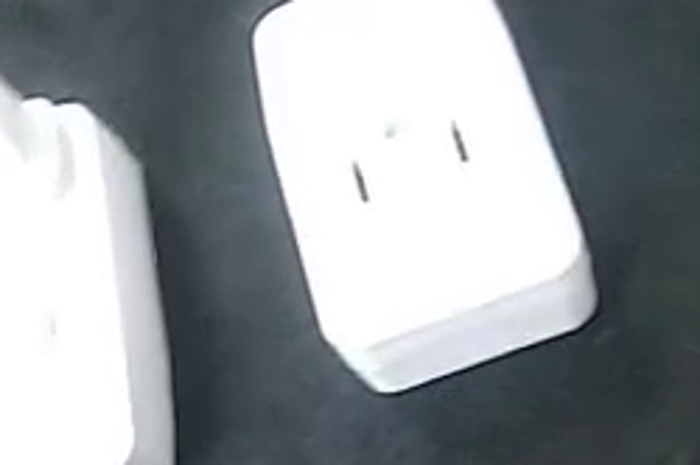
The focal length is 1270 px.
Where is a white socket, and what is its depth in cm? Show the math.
Location: (418, 191)
Edges: (284, 194), (537, 103)
Size in pixels = √((537 − 284)² + (194 − 103)²) = 269 px
Actual size ≈ 3.1 cm
Distance = focal length × actual size / size in pixels = 1270 × 3.1 / 269 = 14.6 cm
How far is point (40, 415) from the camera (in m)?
0.156
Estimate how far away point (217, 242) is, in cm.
17.6
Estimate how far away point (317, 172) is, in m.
0.150
